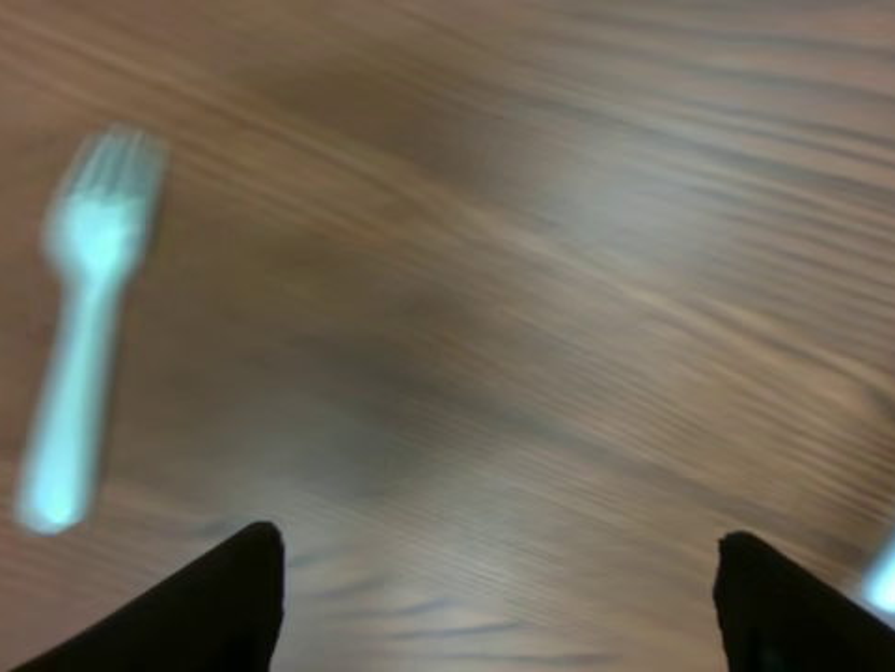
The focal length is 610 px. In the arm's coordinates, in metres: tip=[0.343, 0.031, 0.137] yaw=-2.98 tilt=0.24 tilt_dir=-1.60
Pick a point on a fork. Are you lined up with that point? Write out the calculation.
Fork: at (99, 215)
Spot straight below the gripper: (486, 342)
Offset right in the picture ≈ -0.142 m
Offset up in the picture ≈ 0.048 m
Picture right, in the arm's axes = (cos(yaw), sin(yaw)) = (cos(-2.98), sin(-2.98)) = (-0.987, -0.161)
Picture up, in the arm's axes = (-sin(yaw), cos(yaw)) = (0.161, -0.987)
Move = offset right × picture right + offset up × picture up = -0.142 × (-0.987, -0.161) + 0.048 × (0.161, -0.987) = (0.148, -0.025) m
Goal = tip + move = (0.343, 0.031) + (0.148, -0.025) = (0.491, 0.006) m
Length of the move = √(0.148² + (-0.025)²) = 0.150 m
Lined up (within 0.02 m)? 0.150 ≥ 0.02, so no
